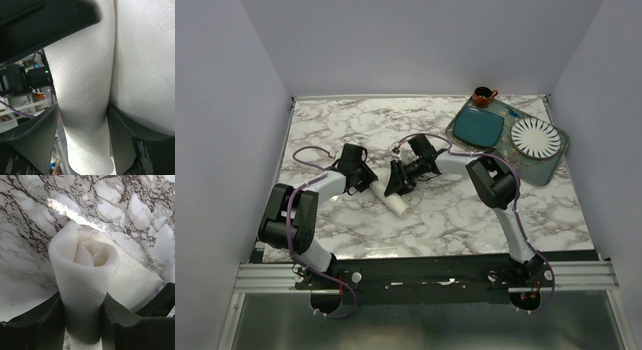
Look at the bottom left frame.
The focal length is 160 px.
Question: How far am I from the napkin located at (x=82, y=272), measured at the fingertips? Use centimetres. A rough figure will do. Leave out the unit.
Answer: 6

